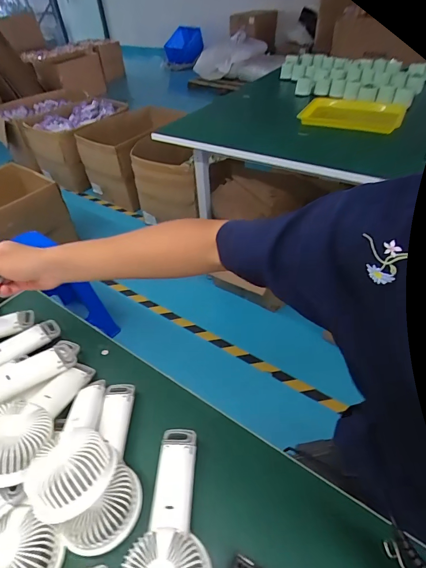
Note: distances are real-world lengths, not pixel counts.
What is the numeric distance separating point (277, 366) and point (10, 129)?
237.9 centimetres

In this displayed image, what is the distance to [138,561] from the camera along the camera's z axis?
1.052 ft

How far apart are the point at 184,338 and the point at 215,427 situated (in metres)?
0.970

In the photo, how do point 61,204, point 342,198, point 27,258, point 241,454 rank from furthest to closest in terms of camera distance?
1. point 61,204
2. point 27,258
3. point 241,454
4. point 342,198

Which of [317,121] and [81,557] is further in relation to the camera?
[317,121]

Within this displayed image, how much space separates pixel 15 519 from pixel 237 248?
15.57 inches

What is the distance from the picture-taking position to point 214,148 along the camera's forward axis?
1.050 m

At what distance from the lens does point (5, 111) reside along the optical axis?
2.301 m

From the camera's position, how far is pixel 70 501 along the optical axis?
321mm

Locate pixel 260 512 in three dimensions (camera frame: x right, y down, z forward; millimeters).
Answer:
(55, 263, 381)

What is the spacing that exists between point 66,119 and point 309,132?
5.821 feet

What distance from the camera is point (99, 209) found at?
2.165 meters

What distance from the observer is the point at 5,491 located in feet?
1.133

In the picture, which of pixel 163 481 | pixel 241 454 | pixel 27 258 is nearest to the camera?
pixel 163 481

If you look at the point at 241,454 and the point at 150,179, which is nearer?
the point at 241,454

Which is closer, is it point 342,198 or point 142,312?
point 342,198

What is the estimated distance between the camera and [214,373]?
1258mm

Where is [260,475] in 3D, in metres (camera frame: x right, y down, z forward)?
(0.057, 0.233, 0.403)

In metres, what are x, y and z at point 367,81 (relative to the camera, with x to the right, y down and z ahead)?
(0.600, -0.785, 1.285)

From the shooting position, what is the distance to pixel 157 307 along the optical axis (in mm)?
1570

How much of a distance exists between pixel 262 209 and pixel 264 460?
3.061ft

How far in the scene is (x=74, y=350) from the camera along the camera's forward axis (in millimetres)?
502

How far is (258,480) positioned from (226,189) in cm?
107.3
